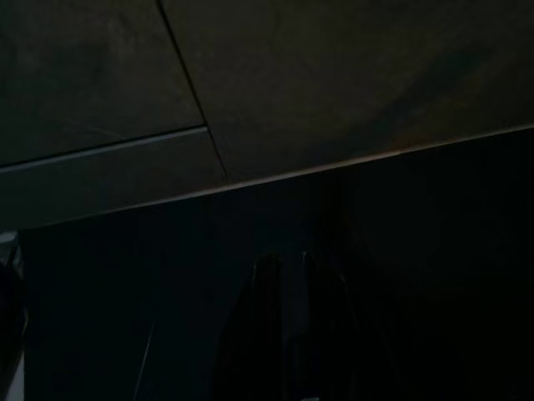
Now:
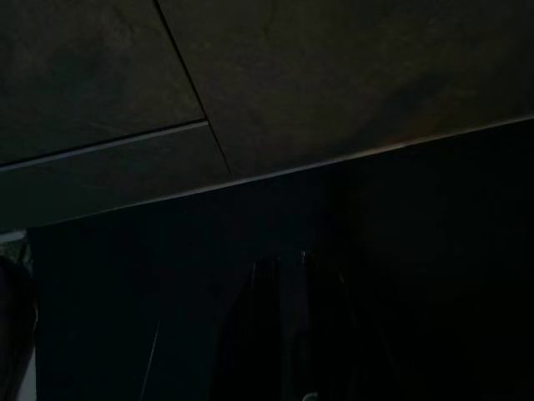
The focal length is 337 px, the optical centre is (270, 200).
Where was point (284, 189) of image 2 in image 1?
[279, 194]
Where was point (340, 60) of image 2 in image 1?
[340, 70]
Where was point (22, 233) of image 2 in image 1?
[12, 235]
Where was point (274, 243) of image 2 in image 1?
[269, 248]
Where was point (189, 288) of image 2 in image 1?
[183, 292]
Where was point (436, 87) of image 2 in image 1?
[433, 98]
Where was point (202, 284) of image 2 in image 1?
[196, 288]
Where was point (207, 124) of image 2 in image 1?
[206, 129]
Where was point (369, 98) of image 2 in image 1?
[367, 108]
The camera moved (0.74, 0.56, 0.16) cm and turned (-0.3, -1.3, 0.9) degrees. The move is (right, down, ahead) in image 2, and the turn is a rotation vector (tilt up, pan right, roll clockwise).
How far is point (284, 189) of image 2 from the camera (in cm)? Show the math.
In image 1: (279, 194)
Lens distortion: small
Corrected for the turn = (279, 194) rotated by (0.3, 1.3, -0.9) degrees = (287, 192)
Disparity in x = 287 - 284 = 3 px, too small to triangulate
Depth by eye ~ 74.1 cm
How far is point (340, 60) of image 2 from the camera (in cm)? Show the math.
In image 1: (340, 70)
Lens distortion: small
Corrected for the turn = (340, 70) rotated by (0.3, 1.3, -0.9) degrees = (346, 66)
Disparity in x = 346 - 340 = 6 px, too small to triangulate
Depth by eye ~ 33.2 cm
